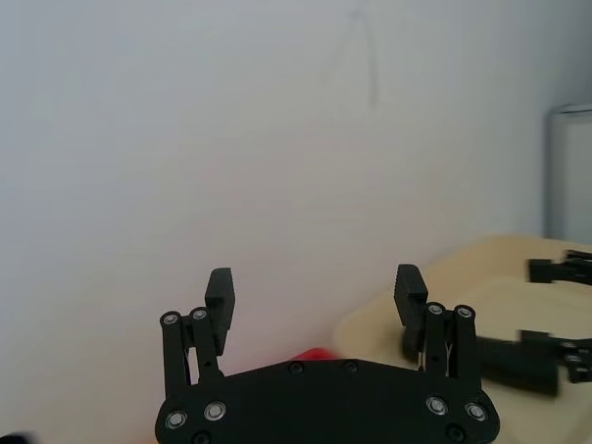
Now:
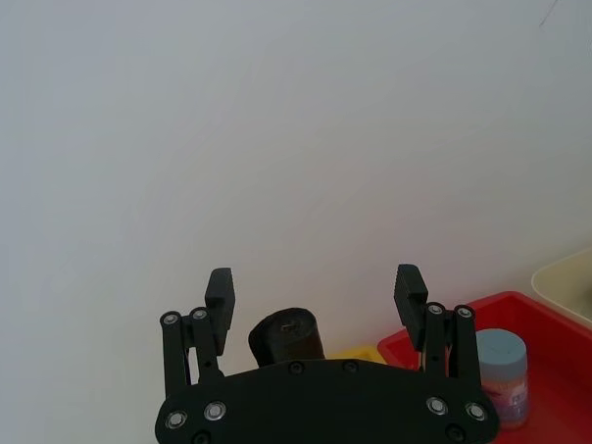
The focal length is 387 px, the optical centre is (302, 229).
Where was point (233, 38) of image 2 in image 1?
out of view
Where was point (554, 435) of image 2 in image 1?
out of view
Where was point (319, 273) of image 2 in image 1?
[77, 364]
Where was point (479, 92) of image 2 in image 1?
[266, 143]
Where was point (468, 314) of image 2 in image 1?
on the gripper
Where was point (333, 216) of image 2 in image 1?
[93, 289]
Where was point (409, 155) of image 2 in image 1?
[190, 211]
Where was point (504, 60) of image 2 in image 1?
[288, 111]
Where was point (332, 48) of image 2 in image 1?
[70, 84]
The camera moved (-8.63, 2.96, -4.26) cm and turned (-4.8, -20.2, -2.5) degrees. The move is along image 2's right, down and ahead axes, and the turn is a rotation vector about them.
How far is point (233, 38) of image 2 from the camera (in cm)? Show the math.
Match in image 1: out of view, so can't triangulate
Estimated depth ~ 32.5 cm
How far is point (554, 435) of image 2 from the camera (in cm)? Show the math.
Match in image 1: out of view, so can't triangulate
Estimated depth ~ 34.5 cm
